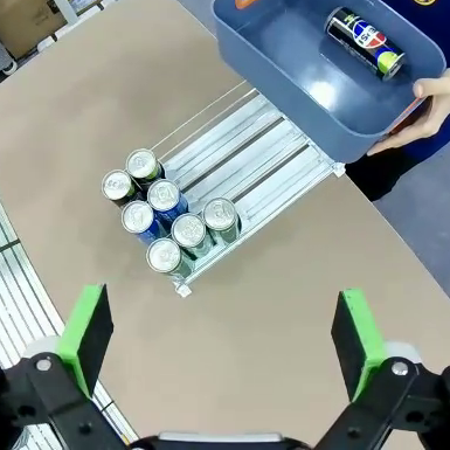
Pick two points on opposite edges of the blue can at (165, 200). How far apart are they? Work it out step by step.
True size ≈ 5.1 cm
Opposite edges: (154, 211), (179, 189)
Size in the image = √((179 − 154)² + (211 − 189)²) = 33 px
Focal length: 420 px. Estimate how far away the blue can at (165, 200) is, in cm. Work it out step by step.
Depth = focal length × true size / size in the image = 420 × 5.1 / 33 = 64.9 cm
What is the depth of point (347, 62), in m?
0.581
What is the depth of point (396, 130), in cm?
51.4
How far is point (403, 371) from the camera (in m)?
0.090
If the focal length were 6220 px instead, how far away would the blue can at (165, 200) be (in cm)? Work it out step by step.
Depth = focal length × true size / size in the image = 6220 × 5.1 / 33 = 961.3 cm
